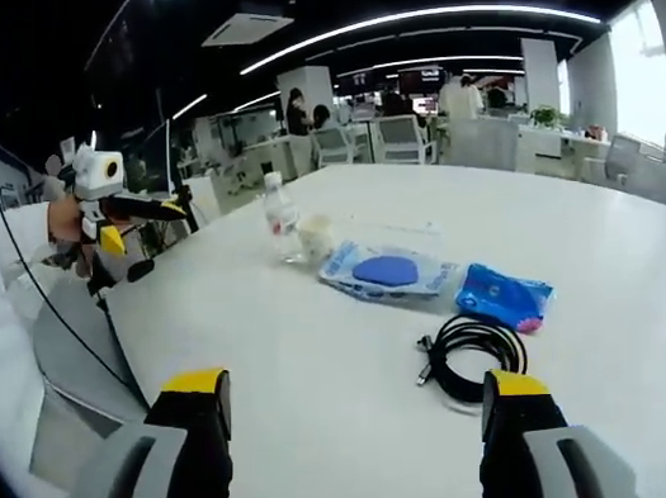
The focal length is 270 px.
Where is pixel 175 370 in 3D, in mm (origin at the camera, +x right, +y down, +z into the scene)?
(-237, 178, 319)

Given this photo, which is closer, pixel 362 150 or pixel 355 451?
pixel 355 451

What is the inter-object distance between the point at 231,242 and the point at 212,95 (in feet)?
18.526

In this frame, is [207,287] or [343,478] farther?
[207,287]

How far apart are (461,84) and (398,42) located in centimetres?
367.7

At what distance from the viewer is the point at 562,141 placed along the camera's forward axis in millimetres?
3424

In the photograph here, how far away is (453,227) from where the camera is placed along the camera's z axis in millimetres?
541

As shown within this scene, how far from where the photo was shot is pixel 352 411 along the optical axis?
241mm

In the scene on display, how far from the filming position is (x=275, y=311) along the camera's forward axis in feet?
1.349

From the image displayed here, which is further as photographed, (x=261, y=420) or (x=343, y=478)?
(x=261, y=420)

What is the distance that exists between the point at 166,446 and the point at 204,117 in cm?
612.5

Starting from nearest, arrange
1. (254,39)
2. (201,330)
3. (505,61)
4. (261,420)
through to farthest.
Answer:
(261,420) < (201,330) < (254,39) < (505,61)

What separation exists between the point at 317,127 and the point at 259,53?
283.7 cm

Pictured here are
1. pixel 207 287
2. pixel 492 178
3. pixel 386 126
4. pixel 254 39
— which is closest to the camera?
pixel 207 287

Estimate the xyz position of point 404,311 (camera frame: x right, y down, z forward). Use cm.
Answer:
(9.9, 8.7, 35.9)

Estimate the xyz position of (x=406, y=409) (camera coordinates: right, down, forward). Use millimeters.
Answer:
(72, 163, 229)

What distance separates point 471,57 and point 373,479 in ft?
20.984

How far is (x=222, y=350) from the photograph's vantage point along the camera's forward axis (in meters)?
0.348

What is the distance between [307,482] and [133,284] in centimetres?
68.4

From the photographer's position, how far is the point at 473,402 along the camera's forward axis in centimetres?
21.2

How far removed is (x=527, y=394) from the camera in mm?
68

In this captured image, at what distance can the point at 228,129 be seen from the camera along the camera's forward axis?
510.6 centimetres

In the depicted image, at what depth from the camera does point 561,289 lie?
0.305 meters
